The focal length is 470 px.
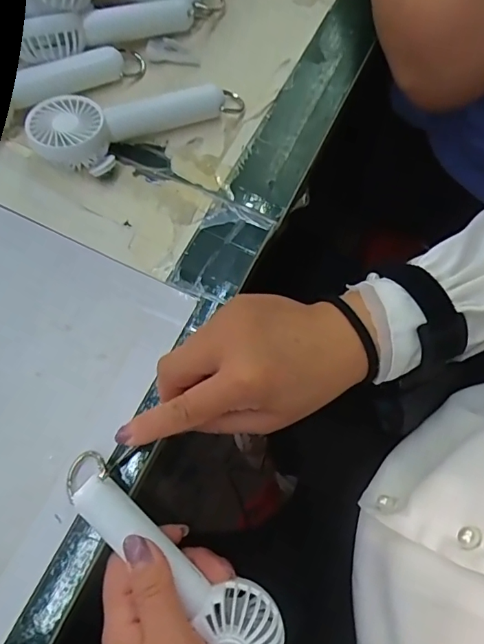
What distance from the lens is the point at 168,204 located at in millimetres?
355

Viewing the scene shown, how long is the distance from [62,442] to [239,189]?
221 mm

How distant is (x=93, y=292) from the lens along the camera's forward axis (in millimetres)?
334

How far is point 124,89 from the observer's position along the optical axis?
39.2 centimetres

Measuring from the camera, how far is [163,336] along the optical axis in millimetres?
321

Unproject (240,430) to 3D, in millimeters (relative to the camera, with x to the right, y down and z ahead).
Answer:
(-1, 63, 270)

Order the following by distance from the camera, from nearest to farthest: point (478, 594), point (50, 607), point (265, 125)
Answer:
1. point (478, 594)
2. point (50, 607)
3. point (265, 125)

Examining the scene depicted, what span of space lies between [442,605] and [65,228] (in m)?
0.324

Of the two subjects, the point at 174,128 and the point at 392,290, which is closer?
the point at 392,290

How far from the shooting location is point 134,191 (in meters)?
0.358

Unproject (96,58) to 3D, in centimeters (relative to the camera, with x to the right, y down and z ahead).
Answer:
(-11.6, -21.1, 37.4)

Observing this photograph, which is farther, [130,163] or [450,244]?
[130,163]

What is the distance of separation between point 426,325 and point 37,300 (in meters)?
0.260

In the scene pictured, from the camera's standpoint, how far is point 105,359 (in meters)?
0.317

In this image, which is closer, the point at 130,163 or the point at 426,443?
the point at 426,443

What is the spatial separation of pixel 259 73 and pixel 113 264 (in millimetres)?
208

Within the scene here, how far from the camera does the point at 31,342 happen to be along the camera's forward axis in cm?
32.0

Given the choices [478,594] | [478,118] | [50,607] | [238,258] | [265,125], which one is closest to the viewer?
[478,594]

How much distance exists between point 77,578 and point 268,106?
366mm

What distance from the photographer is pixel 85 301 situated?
0.332m

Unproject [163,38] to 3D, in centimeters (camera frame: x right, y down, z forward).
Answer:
(-6.7, -24.3, 40.0)

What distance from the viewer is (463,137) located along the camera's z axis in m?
0.449

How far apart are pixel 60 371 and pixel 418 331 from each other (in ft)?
0.759
